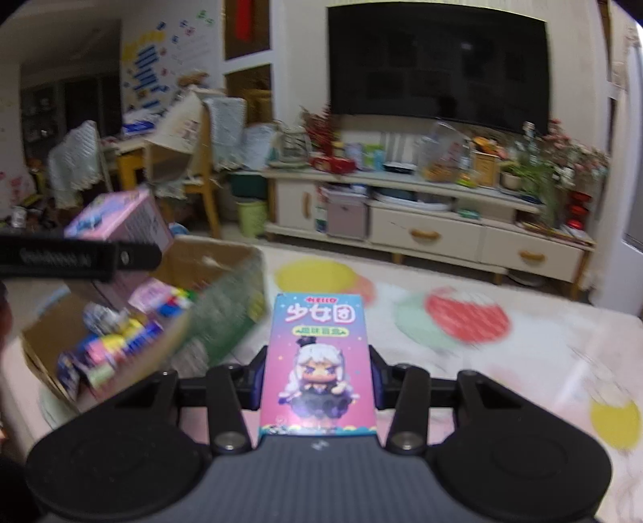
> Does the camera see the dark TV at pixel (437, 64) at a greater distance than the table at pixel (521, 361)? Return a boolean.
true
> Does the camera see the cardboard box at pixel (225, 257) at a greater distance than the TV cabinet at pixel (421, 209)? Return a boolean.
false
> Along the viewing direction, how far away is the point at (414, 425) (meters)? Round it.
Depth: 0.06 m.
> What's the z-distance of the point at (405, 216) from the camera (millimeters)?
That's 1270 mm.
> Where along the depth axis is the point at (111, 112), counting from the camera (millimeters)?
Roughly 2535 mm.
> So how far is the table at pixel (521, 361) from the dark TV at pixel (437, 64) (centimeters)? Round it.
Somewhere around 141 cm.
